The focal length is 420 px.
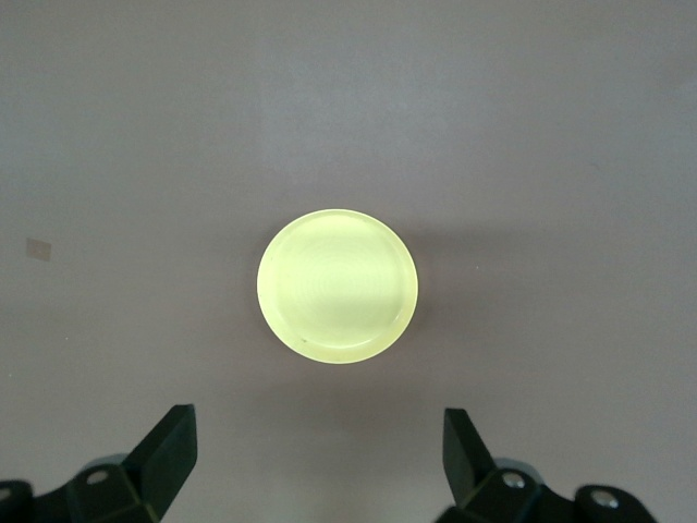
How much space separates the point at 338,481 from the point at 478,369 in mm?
242

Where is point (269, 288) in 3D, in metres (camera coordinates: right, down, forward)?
(-0.097, 0.030, 0.501)

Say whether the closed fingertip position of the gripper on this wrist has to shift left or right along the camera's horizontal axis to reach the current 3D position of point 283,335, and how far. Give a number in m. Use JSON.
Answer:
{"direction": "left", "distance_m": 0.070}

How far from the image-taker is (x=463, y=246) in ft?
1.599

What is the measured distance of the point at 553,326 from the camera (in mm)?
503

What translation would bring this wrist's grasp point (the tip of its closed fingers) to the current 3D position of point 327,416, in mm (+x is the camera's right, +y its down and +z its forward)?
(-20, 138, 379)

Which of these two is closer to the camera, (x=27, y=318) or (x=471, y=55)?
(x=471, y=55)

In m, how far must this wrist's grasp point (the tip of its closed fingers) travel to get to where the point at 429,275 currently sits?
0.351

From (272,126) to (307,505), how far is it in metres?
0.496

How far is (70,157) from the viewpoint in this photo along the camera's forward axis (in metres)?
0.482

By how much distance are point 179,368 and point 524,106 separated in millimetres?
514

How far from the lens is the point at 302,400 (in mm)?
539

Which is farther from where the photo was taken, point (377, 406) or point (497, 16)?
point (377, 406)

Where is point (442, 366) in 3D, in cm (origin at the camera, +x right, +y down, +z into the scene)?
(11.3, 12.8, 52.0)

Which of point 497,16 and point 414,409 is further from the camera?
point 414,409

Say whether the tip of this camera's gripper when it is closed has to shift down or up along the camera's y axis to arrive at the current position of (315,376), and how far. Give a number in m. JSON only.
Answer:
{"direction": "down", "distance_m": 0.083}

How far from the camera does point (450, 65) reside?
1.462ft

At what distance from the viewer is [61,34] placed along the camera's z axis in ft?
1.488

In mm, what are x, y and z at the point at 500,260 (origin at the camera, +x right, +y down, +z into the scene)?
(173, -3, 489)

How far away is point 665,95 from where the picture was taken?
44.3 cm

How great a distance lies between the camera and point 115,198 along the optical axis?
0.490 metres

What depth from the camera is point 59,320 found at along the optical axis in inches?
20.75

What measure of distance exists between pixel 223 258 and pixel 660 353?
0.538 metres

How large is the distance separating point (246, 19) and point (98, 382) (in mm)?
480

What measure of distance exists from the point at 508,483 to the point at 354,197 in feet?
1.316
